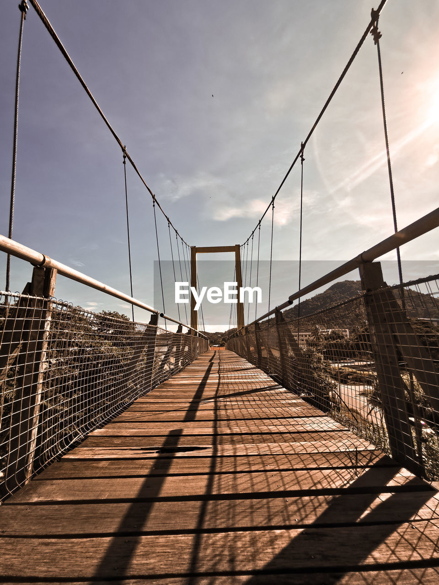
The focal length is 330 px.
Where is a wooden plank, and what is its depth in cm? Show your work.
Location: (216, 485)
Endpoints: (17, 493), (418, 479)
Size in pixels = √((418 − 17)² + (493 − 479)²) = 401 px
Physical size ≈ 160.4 cm
Depth = focal length × physical size ÷ size in pixels = 330 × 160.4 ÷ 401 = 132.0 cm
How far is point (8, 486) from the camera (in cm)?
128.7
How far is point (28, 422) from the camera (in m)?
1.34
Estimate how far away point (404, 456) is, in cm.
142.2
